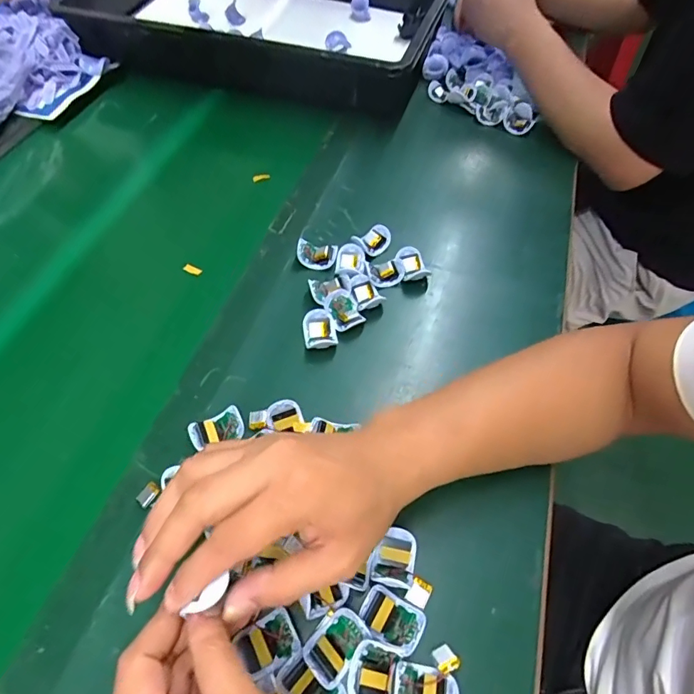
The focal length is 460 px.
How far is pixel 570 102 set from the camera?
0.594 metres

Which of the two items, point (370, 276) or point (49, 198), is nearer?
point (370, 276)

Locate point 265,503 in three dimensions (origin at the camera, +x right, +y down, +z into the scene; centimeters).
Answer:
(-4.1, 7.9, 23.4)

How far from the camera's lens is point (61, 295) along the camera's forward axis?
865 mm

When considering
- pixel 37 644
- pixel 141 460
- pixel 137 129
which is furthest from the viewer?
pixel 137 129

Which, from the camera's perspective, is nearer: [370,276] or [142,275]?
[370,276]

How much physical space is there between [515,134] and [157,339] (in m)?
0.746

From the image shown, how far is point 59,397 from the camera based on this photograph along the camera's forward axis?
880mm

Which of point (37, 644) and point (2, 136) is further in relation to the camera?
point (2, 136)

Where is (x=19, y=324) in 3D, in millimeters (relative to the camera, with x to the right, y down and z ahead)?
(-597, -42, 843)

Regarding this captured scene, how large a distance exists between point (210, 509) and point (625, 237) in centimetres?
76.6

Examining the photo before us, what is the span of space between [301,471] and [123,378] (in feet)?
2.657

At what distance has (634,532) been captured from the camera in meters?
1.179

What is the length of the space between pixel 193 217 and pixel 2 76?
31.9 cm

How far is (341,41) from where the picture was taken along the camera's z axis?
733mm

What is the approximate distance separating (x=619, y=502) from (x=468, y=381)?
1093 mm

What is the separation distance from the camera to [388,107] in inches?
25.59

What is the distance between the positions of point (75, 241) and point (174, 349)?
0.270 metres

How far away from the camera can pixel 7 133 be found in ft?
2.044

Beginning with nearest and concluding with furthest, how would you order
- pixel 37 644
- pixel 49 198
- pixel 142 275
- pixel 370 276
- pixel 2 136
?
pixel 37 644 < pixel 370 276 < pixel 2 136 < pixel 142 275 < pixel 49 198

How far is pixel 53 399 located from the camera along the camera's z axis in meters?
0.875

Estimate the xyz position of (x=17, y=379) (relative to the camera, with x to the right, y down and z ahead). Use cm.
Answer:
(-59.9, 5.9, 84.0)

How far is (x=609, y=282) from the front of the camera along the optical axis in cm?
76.9
